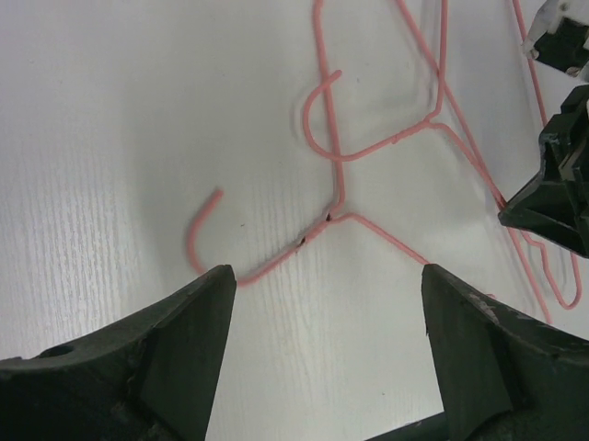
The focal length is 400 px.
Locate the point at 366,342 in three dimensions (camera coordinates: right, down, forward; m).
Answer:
(0.054, 0.091, 0.293)

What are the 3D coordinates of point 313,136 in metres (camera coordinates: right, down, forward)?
(0.013, -0.057, 0.268)

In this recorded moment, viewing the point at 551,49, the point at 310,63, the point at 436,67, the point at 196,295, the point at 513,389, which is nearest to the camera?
the point at 513,389

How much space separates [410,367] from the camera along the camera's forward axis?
30.8 cm

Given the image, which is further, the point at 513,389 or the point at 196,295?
the point at 196,295

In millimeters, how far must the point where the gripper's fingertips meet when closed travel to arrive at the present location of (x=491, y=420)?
78

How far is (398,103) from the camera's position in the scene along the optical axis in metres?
0.287

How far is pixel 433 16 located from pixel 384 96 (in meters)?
0.077

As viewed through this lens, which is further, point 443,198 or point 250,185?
point 443,198

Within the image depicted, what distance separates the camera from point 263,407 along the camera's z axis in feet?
0.887

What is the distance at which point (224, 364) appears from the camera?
0.260 metres

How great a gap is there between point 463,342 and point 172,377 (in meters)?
0.071

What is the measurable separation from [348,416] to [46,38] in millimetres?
303

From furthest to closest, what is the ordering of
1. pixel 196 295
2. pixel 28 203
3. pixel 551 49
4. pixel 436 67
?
pixel 436 67, pixel 28 203, pixel 551 49, pixel 196 295

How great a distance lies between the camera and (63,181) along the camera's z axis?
22.4 cm

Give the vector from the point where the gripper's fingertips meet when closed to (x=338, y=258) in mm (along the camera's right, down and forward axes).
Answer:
(19, 8, 132)

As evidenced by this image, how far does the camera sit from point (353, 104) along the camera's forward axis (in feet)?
0.906

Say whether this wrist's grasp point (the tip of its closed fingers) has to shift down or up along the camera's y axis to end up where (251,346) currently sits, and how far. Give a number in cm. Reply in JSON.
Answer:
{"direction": "down", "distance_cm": 6.4}

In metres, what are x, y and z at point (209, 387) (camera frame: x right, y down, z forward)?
(-0.025, 0.050, 0.120)

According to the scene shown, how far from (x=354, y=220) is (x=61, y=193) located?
178 millimetres

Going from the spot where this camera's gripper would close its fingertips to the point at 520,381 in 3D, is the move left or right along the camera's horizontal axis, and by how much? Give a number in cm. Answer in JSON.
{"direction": "right", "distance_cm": 2.8}

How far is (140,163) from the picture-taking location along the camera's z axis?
23.6cm

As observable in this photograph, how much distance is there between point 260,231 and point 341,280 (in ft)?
0.227

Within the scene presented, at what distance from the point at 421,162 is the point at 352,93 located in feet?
0.246

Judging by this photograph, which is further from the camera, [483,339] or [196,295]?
[196,295]

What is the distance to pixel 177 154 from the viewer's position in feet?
0.794

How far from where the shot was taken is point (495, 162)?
321 mm
